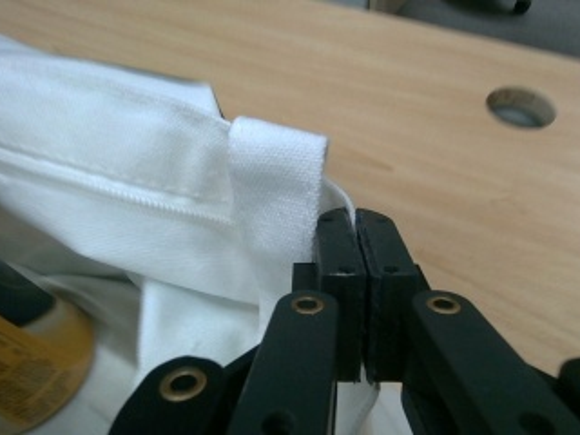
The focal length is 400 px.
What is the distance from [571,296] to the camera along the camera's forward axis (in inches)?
7.48

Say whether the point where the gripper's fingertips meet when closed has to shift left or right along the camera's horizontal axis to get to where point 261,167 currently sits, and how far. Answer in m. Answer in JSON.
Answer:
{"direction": "left", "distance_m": 0.023}

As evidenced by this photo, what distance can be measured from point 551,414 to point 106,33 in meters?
0.433

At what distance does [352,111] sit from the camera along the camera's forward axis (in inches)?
11.29

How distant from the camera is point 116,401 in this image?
0.176m

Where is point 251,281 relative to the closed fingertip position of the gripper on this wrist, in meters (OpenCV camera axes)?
(-0.031, 0.018, 0.041)

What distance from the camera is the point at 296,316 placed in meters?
0.066

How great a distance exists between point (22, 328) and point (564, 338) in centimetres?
23.5

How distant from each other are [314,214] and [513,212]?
6.91 inches

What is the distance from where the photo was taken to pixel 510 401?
0.046 metres

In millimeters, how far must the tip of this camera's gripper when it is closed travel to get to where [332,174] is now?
144

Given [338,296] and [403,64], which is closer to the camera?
[338,296]

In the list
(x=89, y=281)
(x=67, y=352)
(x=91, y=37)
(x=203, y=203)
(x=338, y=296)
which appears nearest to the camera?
(x=338, y=296)

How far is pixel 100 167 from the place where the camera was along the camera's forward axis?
13.9cm

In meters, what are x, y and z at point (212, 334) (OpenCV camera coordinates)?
(-0.034, 0.052, 0.177)

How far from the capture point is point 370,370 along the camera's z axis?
81 mm

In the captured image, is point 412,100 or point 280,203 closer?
point 280,203

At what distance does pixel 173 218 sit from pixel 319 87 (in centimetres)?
20.7

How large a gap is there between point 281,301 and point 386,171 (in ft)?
0.640

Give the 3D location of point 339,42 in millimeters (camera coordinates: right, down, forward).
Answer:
(44, -154, 344)

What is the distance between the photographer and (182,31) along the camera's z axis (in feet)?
1.213

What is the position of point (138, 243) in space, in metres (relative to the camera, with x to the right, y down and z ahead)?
(-0.055, 0.010, 0.149)

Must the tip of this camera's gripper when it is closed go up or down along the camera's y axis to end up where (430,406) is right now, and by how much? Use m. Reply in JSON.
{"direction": "down", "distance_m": 0.026}

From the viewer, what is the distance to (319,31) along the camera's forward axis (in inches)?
14.04

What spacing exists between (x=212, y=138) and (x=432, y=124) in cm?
20.3

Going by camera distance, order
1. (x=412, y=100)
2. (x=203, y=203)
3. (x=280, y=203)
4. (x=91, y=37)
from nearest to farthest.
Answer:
(x=280, y=203)
(x=203, y=203)
(x=412, y=100)
(x=91, y=37)

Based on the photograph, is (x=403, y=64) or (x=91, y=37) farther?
(x=91, y=37)
